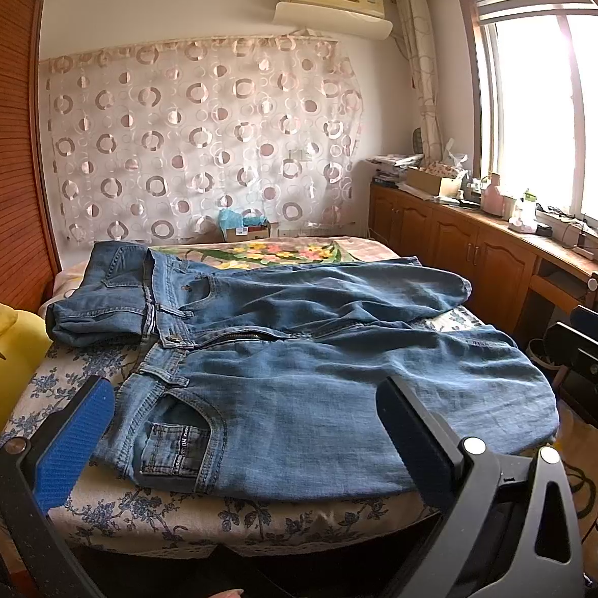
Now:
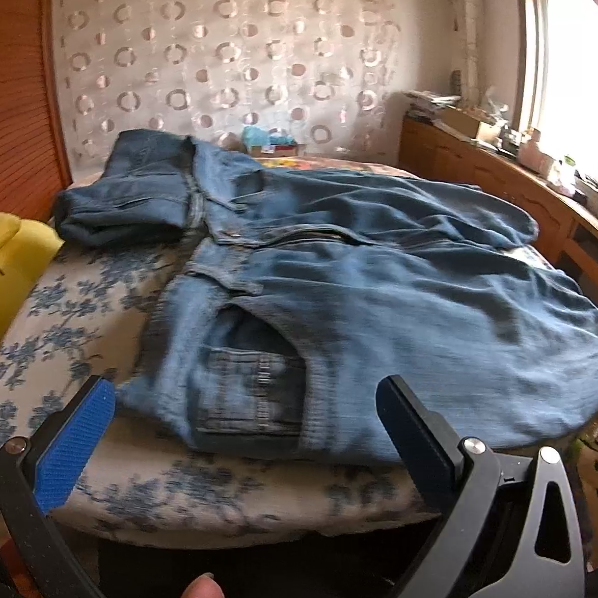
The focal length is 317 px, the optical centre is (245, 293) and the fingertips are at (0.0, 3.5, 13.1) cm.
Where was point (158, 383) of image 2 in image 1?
[115, 443]
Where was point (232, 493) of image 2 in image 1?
[159, 512]
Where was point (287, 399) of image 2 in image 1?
[198, 455]
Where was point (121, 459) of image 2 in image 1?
[94, 490]
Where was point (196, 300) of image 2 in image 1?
[144, 391]
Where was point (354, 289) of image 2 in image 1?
[254, 380]
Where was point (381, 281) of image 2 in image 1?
[286, 369]
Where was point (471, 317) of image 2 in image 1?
[359, 391]
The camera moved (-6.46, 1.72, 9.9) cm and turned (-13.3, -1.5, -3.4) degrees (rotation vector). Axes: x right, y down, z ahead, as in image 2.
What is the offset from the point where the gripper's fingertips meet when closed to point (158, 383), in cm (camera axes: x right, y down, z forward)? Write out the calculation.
In image 1: (115, 443)
Lens distortion: too large to triangulate
Depth by eye ≈ 16.7 cm
Right of the camera ≈ -4.8 cm
Down from the camera ≈ 5.0 cm
Offset = (right, down, depth) − fingertips = (-4.8, 5.0, 16.7) − (0.0, 3.5, 13.1) = (-4.8, 1.5, 3.6) cm
Between the fingers? no
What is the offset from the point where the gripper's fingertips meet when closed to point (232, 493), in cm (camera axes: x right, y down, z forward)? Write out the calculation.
In image 1: (159, 512)
Lens distortion: too large to triangulate
Depth by eye ≈ 13.9 cm
Right of the camera ≈ -0.7 cm
Down from the camera ≈ 10.3 cm
Offset = (right, down, depth) − fingertips = (-0.7, 10.3, 13.9) − (0.0, 3.5, 13.1) = (-0.7, 6.8, 0.8) cm
Between the fingers? no
